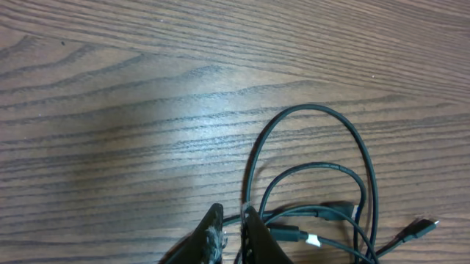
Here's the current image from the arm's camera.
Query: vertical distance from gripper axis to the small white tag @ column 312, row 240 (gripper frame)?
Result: The small white tag @ column 312, row 240 is 4 inches down.
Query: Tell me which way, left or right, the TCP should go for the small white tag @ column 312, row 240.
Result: Looks like right.
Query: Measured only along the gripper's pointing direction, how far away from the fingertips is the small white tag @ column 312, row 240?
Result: About 3 inches along the axis.
